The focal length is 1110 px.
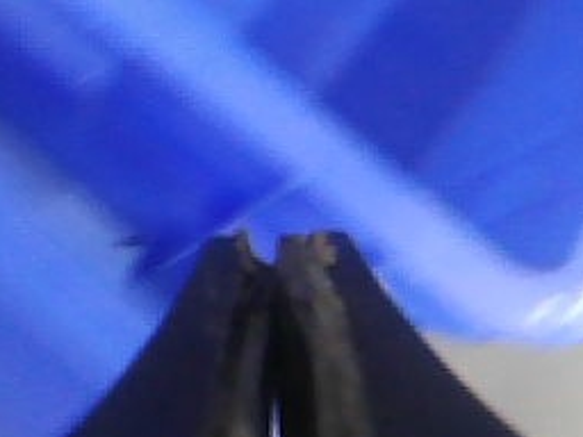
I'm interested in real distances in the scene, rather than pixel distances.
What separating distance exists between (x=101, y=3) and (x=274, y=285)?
112 millimetres

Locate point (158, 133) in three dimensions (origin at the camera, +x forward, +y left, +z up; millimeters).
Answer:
(271, 32, 21)

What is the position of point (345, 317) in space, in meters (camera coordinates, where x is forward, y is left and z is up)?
(0.104, -0.005, -0.009)

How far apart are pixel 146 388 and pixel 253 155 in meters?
0.147

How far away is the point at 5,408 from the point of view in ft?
1.108

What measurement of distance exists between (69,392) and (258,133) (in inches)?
6.08

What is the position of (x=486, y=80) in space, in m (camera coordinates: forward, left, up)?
(0.429, -0.075, 0.053)

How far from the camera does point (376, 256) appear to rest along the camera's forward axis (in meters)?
0.231

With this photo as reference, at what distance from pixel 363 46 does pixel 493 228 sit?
0.140m

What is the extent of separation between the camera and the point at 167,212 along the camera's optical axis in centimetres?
30.0

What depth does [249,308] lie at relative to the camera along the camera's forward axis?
0.363 ft

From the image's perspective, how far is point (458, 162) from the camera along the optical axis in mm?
380

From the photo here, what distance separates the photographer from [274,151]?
0.220 m

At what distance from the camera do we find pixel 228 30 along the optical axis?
1.325ft

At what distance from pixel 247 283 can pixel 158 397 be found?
0.087ft

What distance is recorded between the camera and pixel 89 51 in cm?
22.8

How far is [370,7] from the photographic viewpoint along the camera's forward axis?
0.426m

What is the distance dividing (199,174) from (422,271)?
73 millimetres
